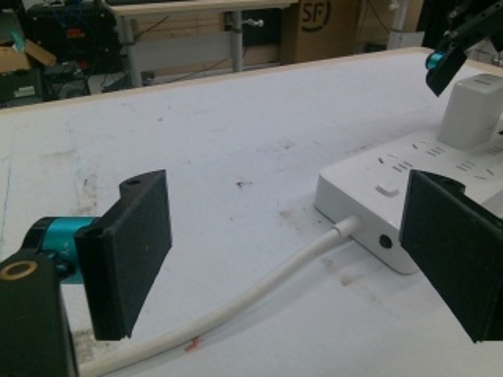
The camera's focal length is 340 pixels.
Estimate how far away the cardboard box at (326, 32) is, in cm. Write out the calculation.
Real size: about 60.1 cm
Opposite edges: (283, 32), (356, 32)
Size in the image = 356 - 283 = 73 px
Distance from the camera = focal length * real size / size in the image = 340 * 60.1 / 73 = 279.9 cm
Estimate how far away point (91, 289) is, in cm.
7.0
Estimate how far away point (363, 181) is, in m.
0.23
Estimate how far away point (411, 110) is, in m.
0.41
